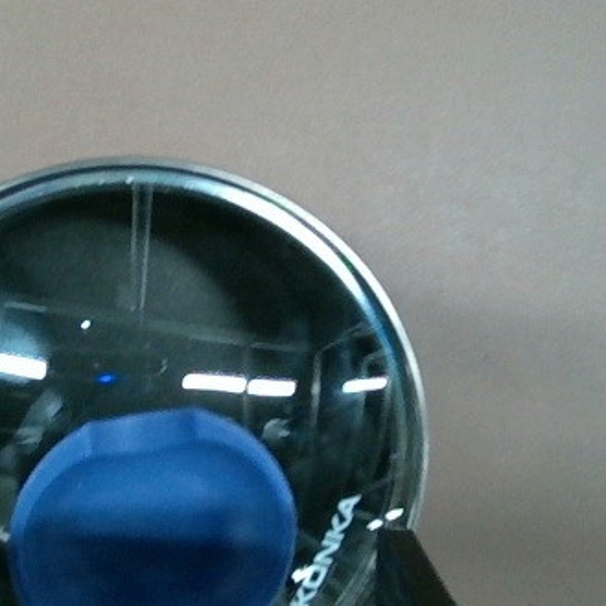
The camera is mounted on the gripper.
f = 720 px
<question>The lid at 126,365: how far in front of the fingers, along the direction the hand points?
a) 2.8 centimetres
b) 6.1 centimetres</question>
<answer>b</answer>
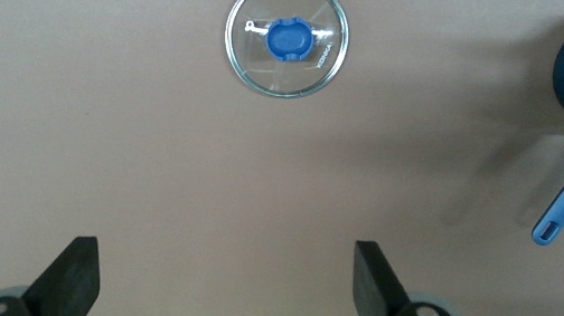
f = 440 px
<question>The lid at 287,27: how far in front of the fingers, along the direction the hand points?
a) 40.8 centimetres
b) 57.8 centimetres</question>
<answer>a</answer>
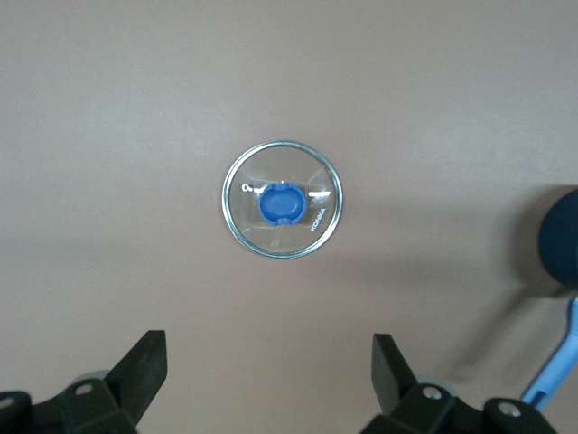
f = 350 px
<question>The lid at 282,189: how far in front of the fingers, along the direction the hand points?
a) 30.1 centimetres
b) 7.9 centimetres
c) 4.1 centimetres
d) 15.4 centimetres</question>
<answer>a</answer>
